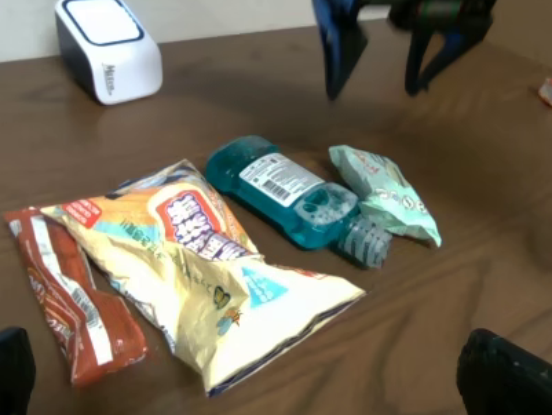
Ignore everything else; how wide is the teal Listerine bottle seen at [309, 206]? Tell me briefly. Best guess: 5.5 centimeters.
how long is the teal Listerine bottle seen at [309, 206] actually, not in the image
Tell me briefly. It comes to about 17.3 centimeters.
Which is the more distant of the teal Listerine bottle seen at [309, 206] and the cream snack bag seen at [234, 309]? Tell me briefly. That would be the teal Listerine bottle.
